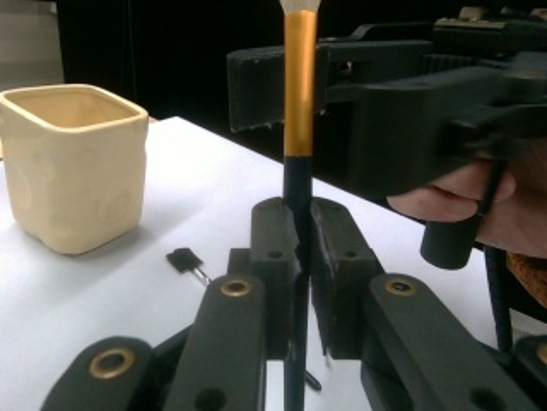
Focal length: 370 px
Tip to tip, the cup @ (74, 163) measures about 138 mm.
The camera is separated from the makeup brush @ (299, 93) by 86 mm.
Between the small black clip @ (185, 259) and the cup @ (74, 163), the one lying at greater depth is the small black clip.
